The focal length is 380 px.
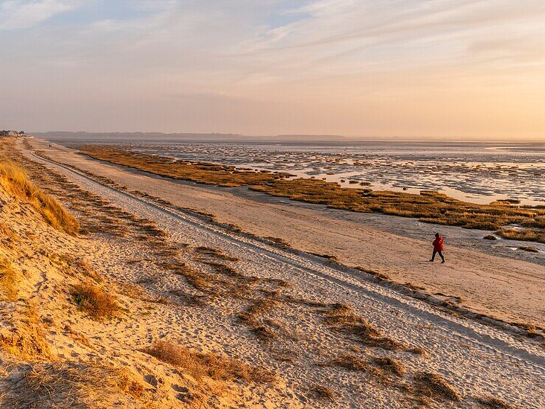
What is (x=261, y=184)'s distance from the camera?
50400 millimetres

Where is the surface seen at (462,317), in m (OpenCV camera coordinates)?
(5.91, 3.54, 12.32)

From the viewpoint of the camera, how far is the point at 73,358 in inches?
232

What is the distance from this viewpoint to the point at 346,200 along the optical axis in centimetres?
3860

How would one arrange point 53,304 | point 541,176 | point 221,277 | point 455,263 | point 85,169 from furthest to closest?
point 541,176 > point 85,169 > point 455,263 > point 221,277 > point 53,304

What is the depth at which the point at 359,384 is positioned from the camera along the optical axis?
26.9ft

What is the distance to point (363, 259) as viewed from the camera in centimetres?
1881

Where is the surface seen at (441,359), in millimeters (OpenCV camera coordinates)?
(4071, 3763, 9544)

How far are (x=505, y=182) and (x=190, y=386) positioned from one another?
63.4 metres

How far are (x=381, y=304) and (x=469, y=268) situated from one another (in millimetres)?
7891

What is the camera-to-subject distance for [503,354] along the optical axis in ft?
33.3

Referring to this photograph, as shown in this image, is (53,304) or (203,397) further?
(53,304)

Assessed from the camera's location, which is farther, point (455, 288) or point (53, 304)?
point (455, 288)

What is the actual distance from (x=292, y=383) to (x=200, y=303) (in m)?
4.48

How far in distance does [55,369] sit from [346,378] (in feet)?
19.1

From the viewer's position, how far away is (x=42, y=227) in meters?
14.3

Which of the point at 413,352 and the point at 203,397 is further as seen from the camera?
the point at 413,352

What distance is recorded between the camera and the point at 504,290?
15.5 metres

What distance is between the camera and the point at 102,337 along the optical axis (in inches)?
304

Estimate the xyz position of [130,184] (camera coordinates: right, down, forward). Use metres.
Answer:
(-16.31, -2.25, 43.02)

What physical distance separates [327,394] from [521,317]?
8.54m

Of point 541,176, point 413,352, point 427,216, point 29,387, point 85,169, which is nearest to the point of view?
point 29,387

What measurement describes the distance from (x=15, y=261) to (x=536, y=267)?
21.8 metres
